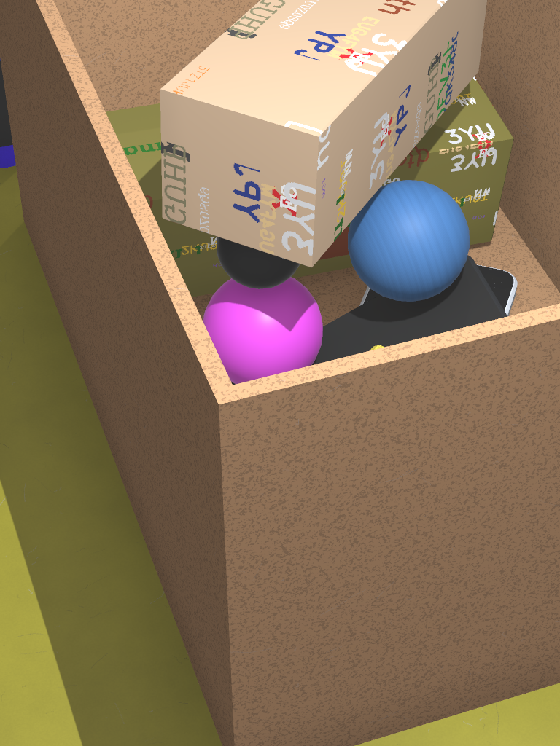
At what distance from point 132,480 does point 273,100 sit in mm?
189

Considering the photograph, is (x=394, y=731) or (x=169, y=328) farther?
(x=394, y=731)

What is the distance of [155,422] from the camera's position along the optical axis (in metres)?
0.666

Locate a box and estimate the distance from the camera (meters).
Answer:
(308, 115), 0.688 meters

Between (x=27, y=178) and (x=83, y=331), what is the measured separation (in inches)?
4.49

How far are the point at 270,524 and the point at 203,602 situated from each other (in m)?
0.087

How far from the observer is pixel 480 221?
2.964 ft

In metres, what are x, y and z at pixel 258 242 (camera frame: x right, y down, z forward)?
(-0.009, -0.056, 0.726)

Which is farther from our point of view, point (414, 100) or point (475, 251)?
point (475, 251)

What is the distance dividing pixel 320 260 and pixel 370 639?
0.284m

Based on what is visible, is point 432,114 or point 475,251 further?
point 475,251

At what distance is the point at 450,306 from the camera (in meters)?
0.795

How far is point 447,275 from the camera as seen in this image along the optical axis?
2.546ft

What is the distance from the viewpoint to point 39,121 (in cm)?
78.2

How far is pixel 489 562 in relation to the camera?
2.113 ft

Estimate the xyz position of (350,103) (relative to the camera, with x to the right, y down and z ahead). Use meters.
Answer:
(0.029, -0.111, 0.698)

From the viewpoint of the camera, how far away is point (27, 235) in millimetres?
937

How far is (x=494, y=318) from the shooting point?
779mm
